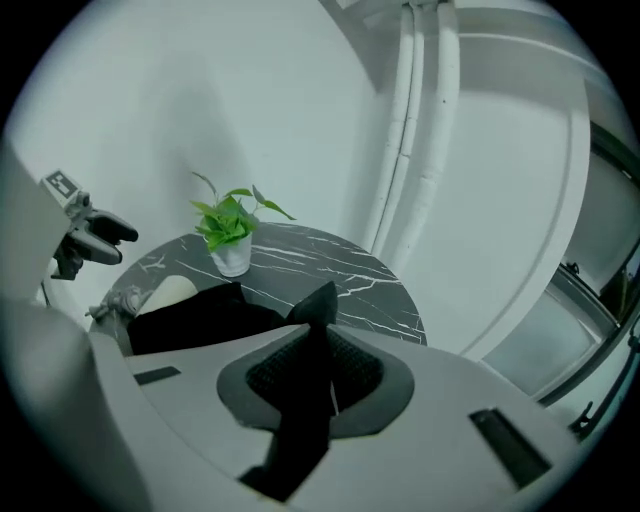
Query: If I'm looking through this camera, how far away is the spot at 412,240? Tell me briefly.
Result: Somewhere near 55.9 cm.
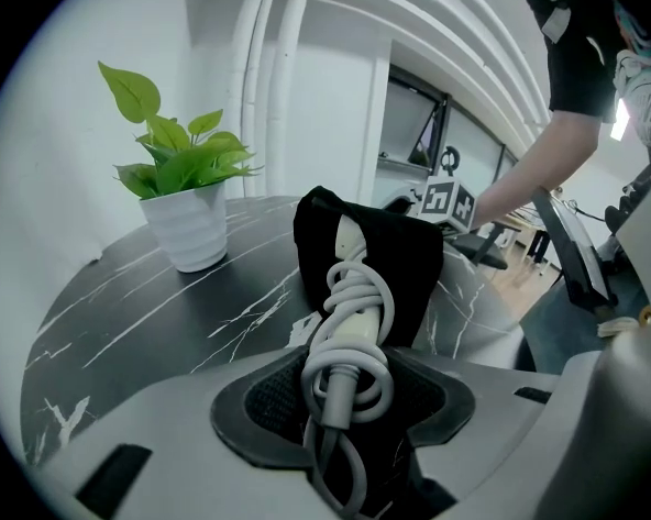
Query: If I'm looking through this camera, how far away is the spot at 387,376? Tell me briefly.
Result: Somewhere near 7.8 cm.
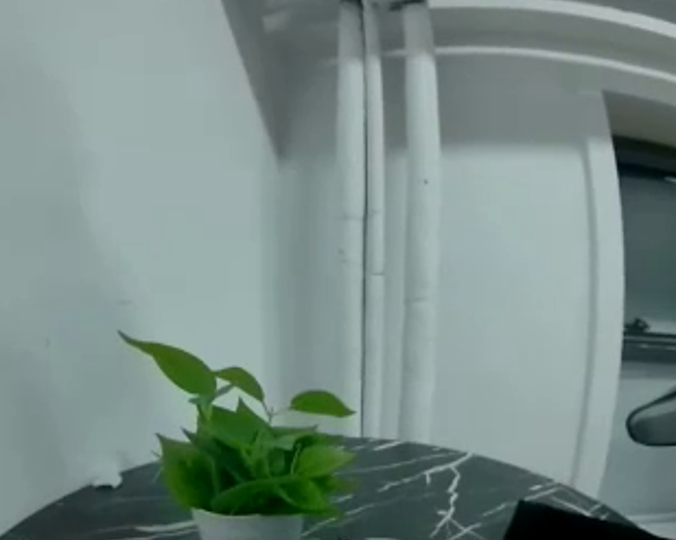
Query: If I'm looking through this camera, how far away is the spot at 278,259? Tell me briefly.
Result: Somewhere near 111.9 cm.
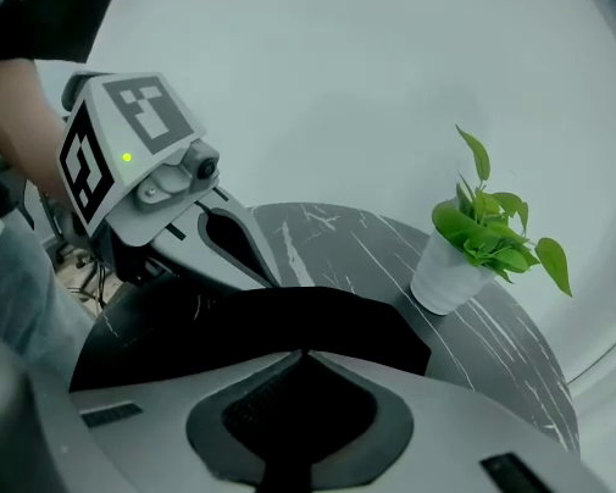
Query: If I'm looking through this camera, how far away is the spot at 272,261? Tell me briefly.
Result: Somewhere near 16.8 cm.
